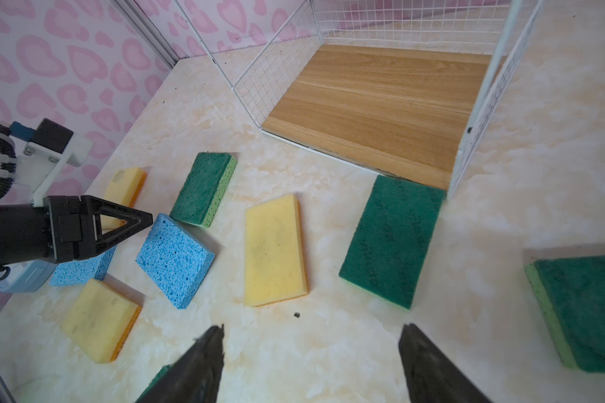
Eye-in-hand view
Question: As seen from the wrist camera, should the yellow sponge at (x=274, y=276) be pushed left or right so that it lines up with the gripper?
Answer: right

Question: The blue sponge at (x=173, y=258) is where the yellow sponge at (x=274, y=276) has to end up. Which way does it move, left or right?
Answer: left

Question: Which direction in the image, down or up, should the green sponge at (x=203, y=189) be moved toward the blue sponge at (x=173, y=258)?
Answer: down

